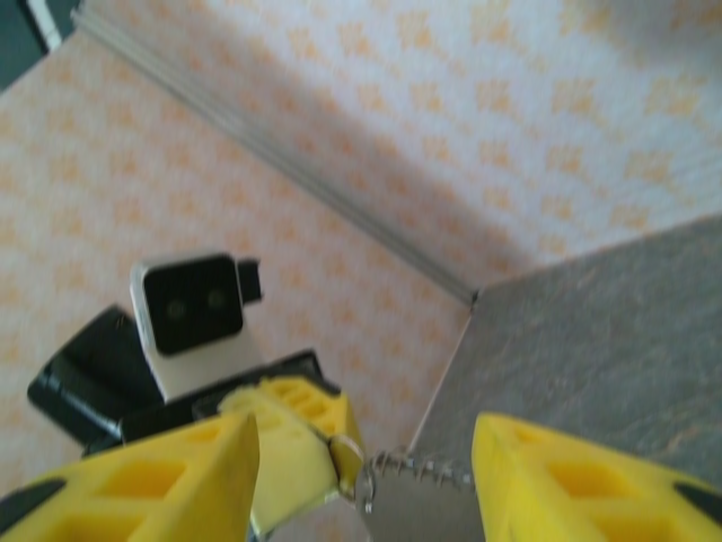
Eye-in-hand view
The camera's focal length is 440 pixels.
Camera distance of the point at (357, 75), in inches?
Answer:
24.7
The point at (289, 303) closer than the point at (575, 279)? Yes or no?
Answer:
no
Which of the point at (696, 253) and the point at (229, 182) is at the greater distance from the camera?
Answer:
point at (229, 182)
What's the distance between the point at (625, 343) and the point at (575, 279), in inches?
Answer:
6.8
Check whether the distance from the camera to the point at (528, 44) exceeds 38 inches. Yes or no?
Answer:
no
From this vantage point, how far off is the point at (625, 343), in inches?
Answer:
20.2
